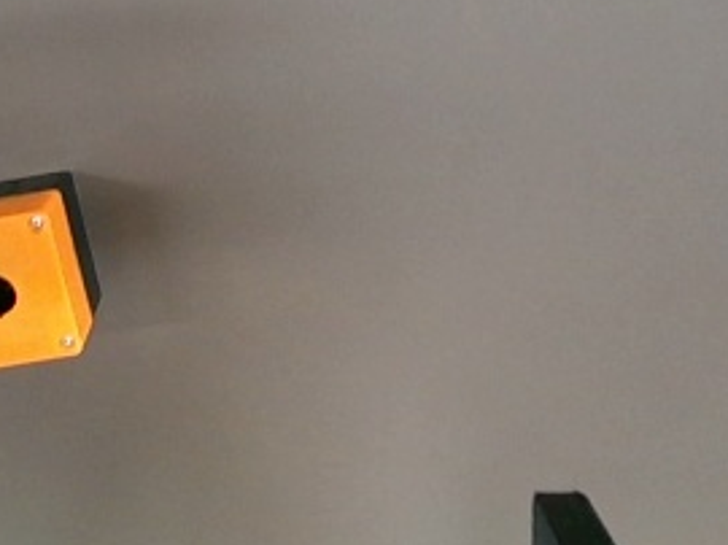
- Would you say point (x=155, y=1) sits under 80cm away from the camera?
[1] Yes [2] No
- 1
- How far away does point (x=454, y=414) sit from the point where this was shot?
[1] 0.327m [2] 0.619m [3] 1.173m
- 2
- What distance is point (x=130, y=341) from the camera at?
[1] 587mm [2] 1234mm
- 1
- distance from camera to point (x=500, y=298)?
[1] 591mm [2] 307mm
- 1
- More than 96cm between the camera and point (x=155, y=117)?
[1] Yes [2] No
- 2
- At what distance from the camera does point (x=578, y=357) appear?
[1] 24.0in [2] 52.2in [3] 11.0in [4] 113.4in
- 1
